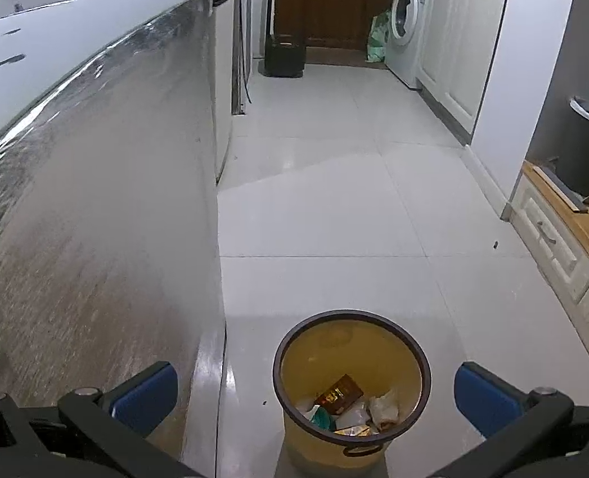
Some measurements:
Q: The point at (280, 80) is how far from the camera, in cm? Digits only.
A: 240.9
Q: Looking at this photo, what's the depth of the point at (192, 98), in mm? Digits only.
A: 436
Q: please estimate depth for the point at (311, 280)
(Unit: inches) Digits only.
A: 44.6
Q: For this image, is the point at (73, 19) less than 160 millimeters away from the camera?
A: no
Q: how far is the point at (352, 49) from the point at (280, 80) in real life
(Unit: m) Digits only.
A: 0.990
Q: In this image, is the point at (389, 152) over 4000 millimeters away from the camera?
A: no
